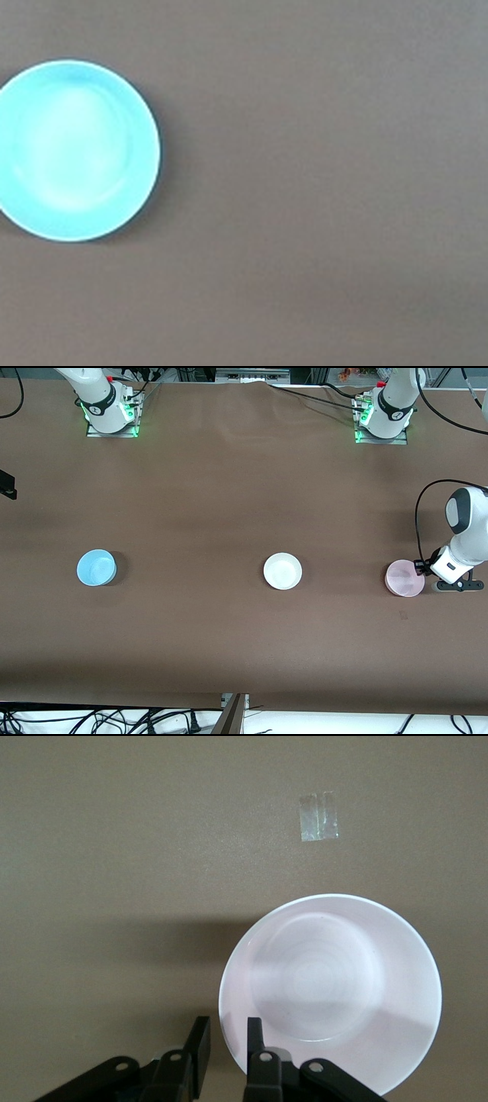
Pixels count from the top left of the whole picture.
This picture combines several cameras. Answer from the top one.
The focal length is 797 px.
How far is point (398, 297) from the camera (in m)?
0.604
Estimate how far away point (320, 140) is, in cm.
57.5
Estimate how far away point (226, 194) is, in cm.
58.2
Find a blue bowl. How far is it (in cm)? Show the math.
Pixel: (68, 152)
Endpoints: (68, 60), (68, 242)
Apparent span = 242 - 60 = 182 px
Real span ≈ 12.4 cm
Distance from the camera = focal length * real span / apparent span = 797 * 12.4 / 182 = 54.3 cm
